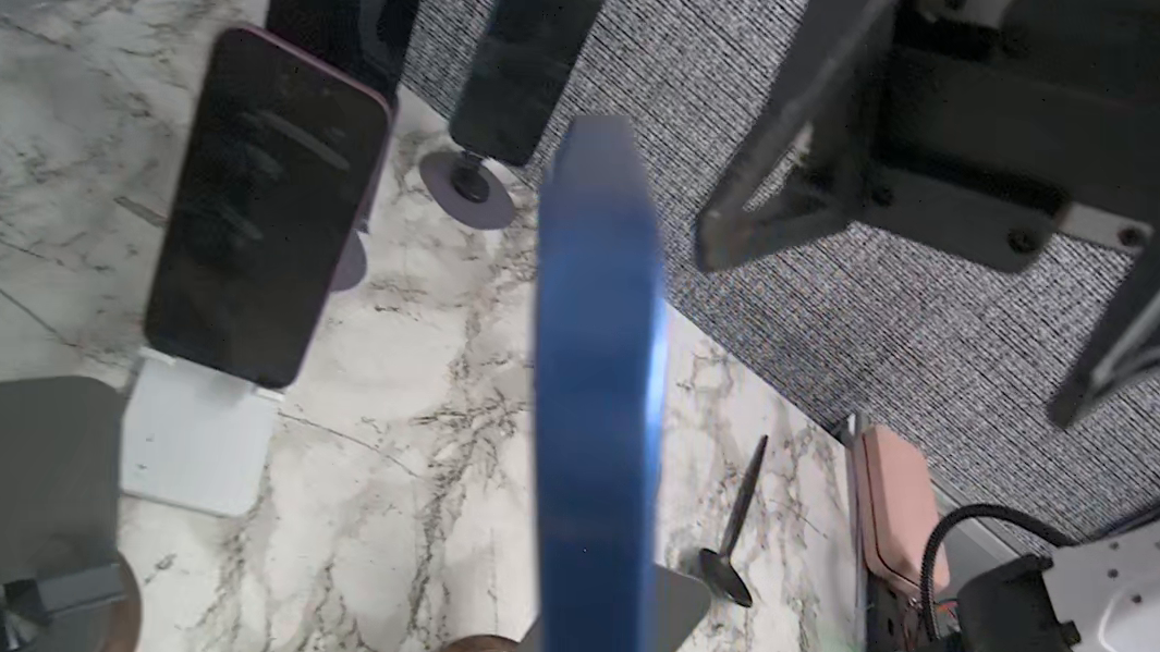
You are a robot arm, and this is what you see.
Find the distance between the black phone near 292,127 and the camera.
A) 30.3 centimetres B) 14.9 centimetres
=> A
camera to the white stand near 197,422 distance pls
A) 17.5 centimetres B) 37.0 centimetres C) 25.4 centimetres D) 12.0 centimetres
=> B
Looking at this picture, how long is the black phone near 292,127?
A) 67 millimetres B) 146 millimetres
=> B
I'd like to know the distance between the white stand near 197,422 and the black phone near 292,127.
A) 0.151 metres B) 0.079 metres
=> A
